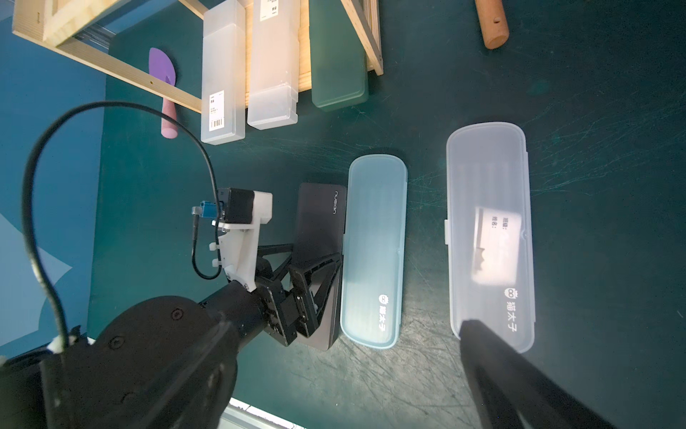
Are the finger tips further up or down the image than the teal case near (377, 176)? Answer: down
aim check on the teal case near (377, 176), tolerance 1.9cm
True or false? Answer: false
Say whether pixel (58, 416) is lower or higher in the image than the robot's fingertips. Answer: lower
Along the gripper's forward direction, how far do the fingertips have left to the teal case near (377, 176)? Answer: about 22.1cm
